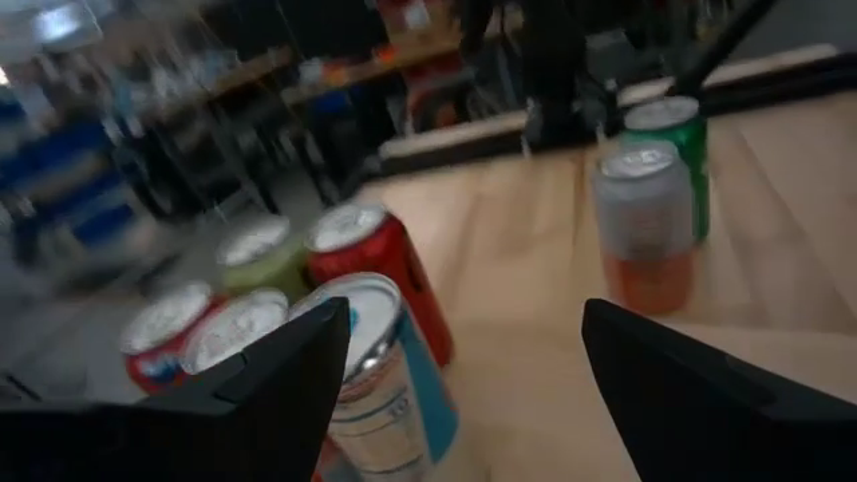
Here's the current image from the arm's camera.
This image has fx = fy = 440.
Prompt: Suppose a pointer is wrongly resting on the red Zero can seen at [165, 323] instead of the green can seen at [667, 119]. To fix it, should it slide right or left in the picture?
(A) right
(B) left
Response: (A) right

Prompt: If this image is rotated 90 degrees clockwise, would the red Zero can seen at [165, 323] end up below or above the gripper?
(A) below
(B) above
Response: (B) above

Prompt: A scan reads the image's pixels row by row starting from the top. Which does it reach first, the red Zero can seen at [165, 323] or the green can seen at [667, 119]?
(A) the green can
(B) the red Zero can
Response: (A) the green can

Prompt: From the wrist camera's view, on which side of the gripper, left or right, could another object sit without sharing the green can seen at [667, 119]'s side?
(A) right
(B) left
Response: (B) left

